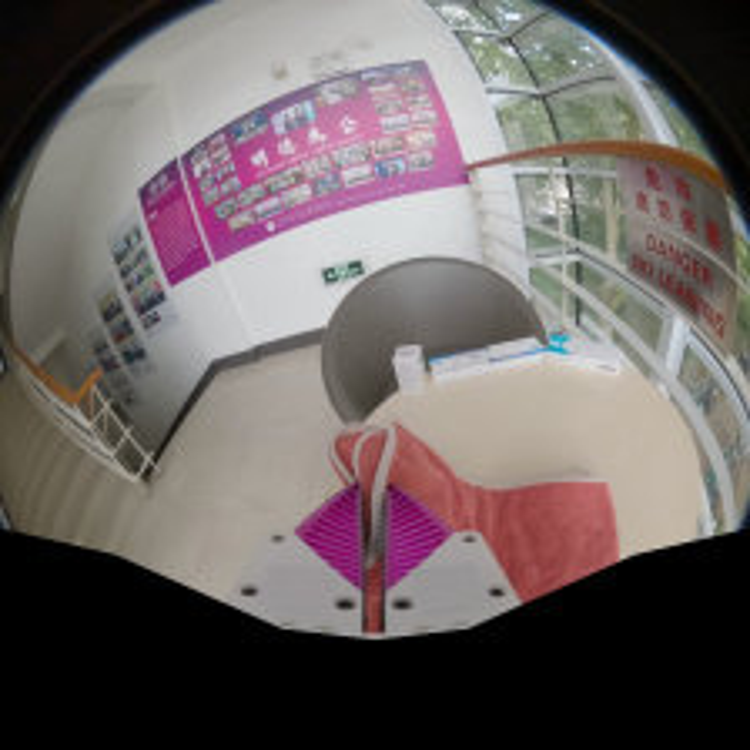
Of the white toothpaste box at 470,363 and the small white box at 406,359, the small white box is taller.
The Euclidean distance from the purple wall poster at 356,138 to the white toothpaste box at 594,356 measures 83 inches.
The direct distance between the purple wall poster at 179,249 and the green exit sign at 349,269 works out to 66 inches.
